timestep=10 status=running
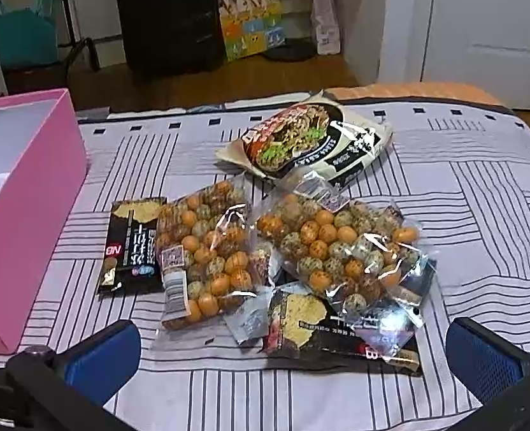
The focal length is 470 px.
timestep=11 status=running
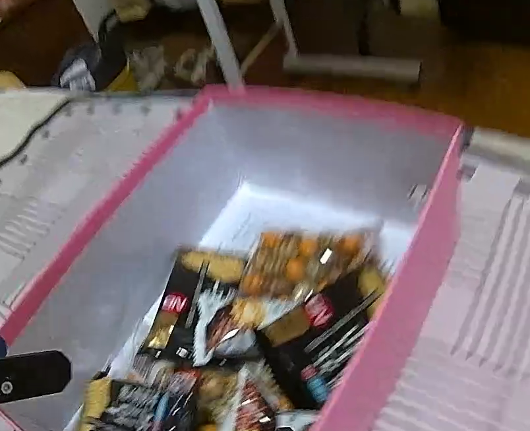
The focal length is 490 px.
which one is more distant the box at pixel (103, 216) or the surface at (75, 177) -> Probably the surface at (75, 177).
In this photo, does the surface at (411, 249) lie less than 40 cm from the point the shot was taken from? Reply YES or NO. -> YES
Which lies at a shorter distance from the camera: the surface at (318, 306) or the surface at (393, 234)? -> I'd say the surface at (318, 306).
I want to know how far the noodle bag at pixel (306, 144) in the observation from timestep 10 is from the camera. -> About 50 cm.
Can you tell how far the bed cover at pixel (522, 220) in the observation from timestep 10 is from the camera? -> The depth is 44 cm.
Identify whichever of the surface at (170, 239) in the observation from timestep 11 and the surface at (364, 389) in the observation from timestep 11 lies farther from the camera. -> That would be the surface at (170, 239) in the observation from timestep 11.
